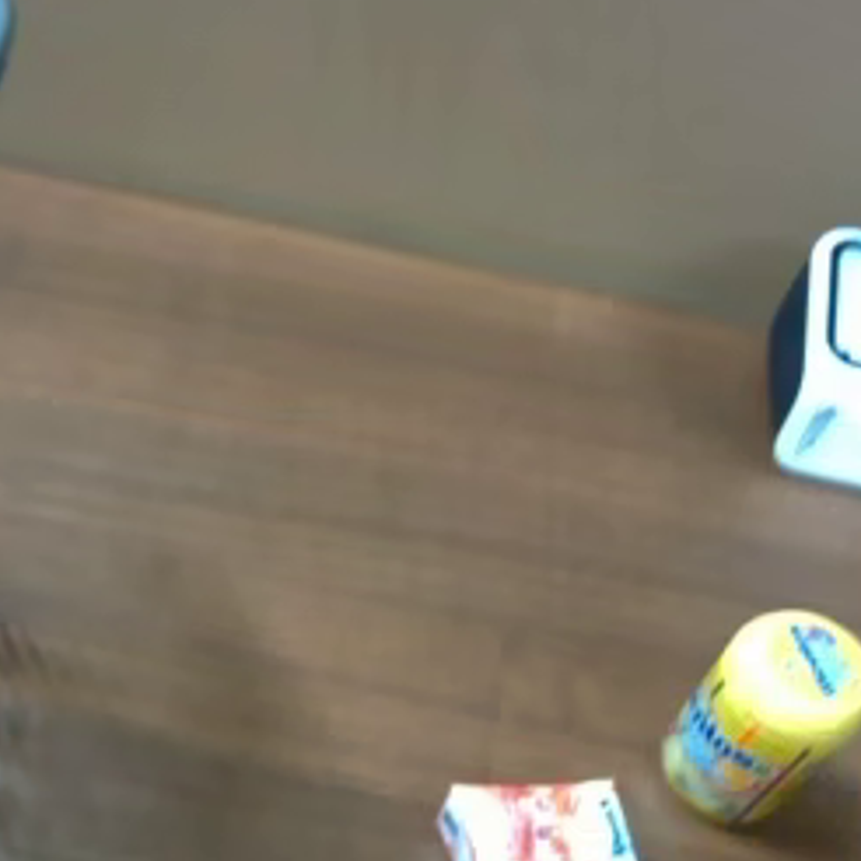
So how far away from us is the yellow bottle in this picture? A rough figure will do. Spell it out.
Forty-three centimetres
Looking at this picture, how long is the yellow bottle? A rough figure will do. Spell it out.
Ten centimetres
